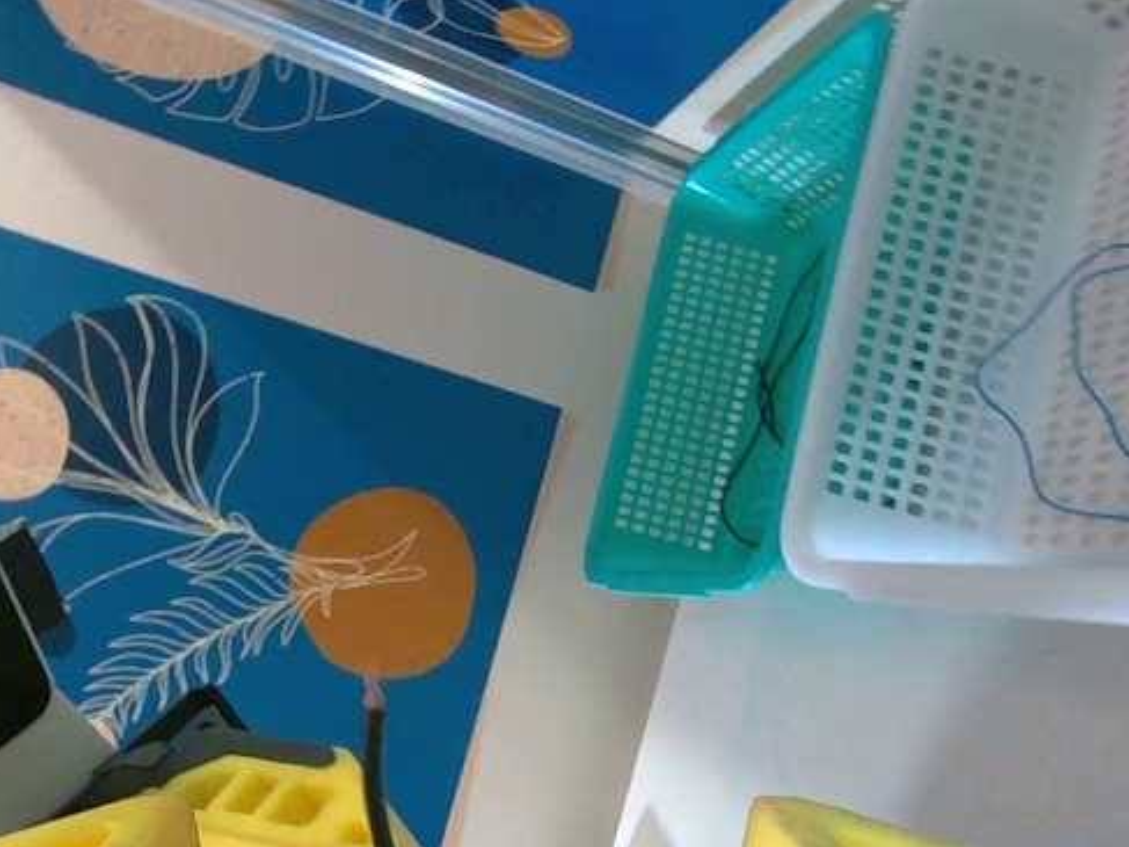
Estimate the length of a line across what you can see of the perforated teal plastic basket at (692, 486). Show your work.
Actual size: about 34.8 cm
Edge pixels: (674, 595), (781, 89)
Size in pixels = sqrt((781 - 674)^2 + (595 - 89)^2) = 517 px
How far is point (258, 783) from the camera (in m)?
0.174
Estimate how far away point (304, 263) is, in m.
0.759
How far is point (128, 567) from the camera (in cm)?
73.2
